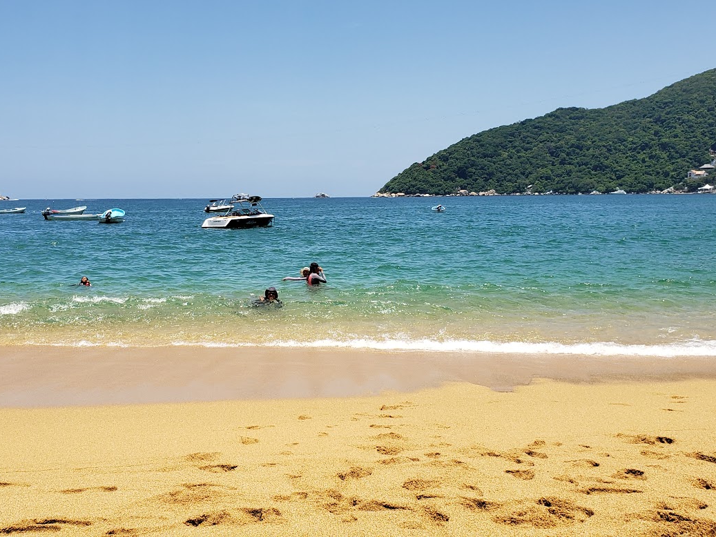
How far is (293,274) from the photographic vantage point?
19.9 m

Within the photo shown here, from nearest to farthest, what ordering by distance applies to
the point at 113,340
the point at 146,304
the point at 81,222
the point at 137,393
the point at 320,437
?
the point at 320,437 < the point at 137,393 < the point at 113,340 < the point at 146,304 < the point at 81,222

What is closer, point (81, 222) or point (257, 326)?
point (257, 326)

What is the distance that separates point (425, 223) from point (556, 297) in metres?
40.7

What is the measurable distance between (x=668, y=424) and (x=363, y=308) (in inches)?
315

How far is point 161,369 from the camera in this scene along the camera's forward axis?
8216mm

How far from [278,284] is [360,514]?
532 inches

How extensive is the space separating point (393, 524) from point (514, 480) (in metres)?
1.24

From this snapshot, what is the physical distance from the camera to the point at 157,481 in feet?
14.0

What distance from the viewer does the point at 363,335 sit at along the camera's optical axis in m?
10.8

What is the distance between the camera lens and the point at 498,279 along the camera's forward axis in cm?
1792

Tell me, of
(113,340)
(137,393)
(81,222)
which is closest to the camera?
(137,393)

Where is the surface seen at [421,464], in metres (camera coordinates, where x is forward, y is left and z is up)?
(4.73, -0.52, -1.64)

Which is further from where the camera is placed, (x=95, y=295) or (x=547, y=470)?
(x=95, y=295)

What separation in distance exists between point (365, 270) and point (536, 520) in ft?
55.7

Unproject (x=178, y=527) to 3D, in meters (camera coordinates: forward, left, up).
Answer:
(3.50, 1.16, -1.67)

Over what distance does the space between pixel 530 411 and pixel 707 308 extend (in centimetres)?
931

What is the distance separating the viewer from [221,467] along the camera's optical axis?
4.60m

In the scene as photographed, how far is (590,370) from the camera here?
8622 millimetres

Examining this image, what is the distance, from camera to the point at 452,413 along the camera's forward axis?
21.0 ft

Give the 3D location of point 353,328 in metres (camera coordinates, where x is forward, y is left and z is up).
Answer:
(11.34, 0.11, -1.22)

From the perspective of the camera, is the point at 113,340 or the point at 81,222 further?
the point at 81,222

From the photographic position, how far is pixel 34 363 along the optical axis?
8.43 metres
